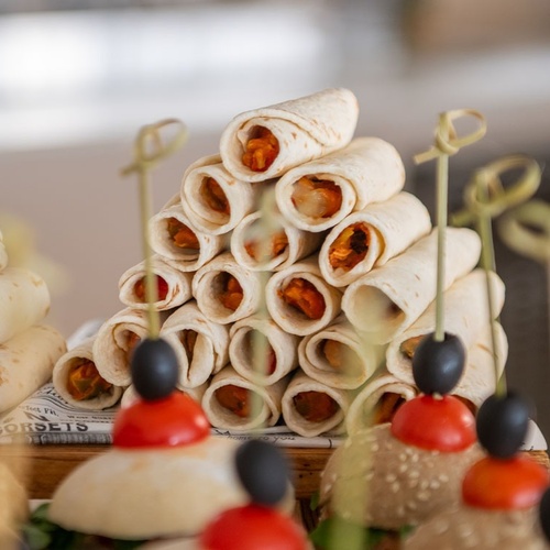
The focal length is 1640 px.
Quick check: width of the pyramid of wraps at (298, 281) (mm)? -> 189
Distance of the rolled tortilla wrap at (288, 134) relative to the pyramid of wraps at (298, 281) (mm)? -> 65
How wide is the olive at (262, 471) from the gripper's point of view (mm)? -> 19
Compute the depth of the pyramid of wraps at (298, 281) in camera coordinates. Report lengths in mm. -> 710
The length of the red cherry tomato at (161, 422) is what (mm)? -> 30
